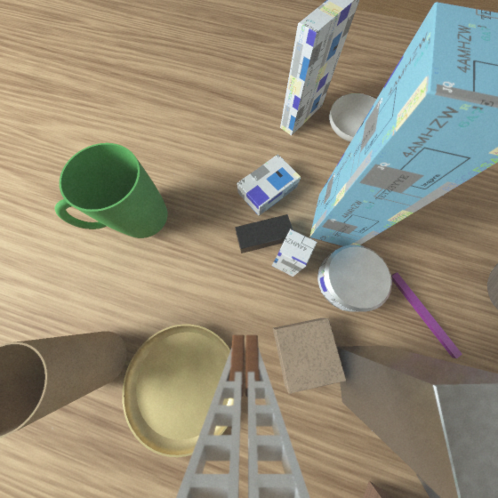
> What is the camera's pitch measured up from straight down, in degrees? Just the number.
16
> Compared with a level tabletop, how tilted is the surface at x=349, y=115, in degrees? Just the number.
0
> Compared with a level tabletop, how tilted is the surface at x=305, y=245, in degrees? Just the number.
0
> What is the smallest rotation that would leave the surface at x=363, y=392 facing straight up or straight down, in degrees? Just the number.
90
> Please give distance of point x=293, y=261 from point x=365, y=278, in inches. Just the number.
4.0
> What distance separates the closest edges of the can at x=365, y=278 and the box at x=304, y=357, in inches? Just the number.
0.9
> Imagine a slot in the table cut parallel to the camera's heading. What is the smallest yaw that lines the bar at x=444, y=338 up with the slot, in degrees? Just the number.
31
